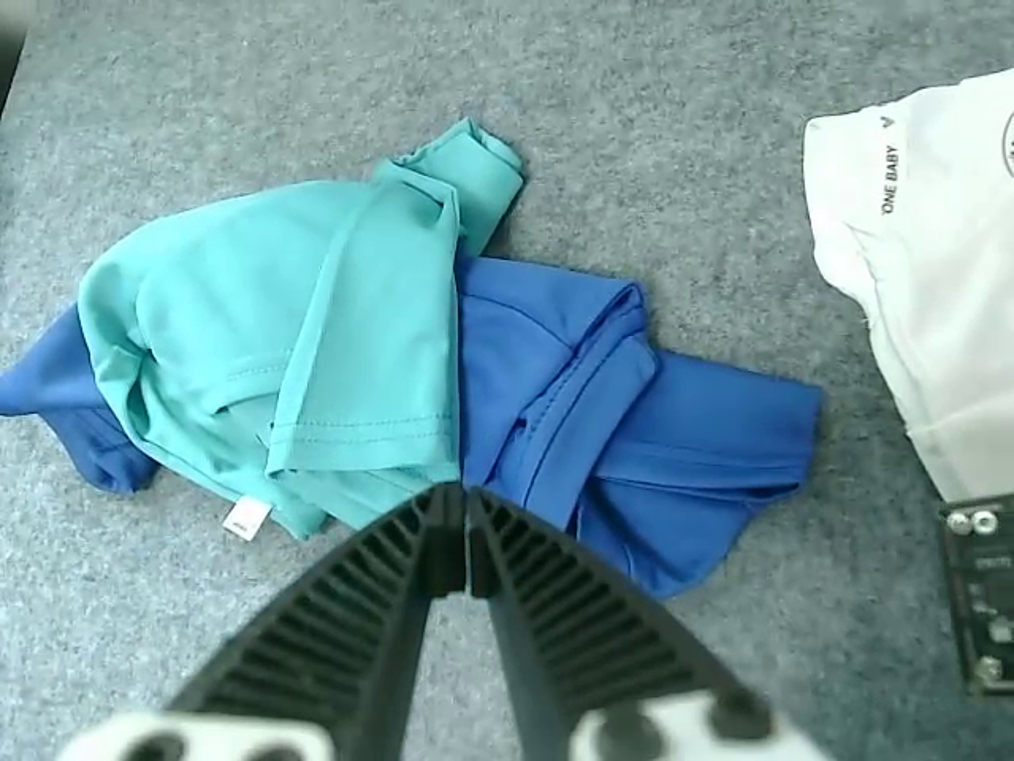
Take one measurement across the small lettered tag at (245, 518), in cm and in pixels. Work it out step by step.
Real size: about 1.6 cm
Endpoints: (236, 535), (256, 499)
Apparent size = sqrt((256 - 236)^2 + (535 - 499)^2) = 41 px
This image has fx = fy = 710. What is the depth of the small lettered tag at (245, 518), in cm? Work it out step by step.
Distance from the camera = focal length * real size / apparent size = 710 * 1.6 / 41 = 27.7 cm
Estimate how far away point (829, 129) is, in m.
0.258
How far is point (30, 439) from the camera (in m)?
0.381
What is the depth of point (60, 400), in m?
0.319
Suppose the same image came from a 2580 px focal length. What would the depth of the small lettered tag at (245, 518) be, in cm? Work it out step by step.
Distance from the camera = focal length * real size / apparent size = 2580 * 1.6 / 41 = 100.7 cm
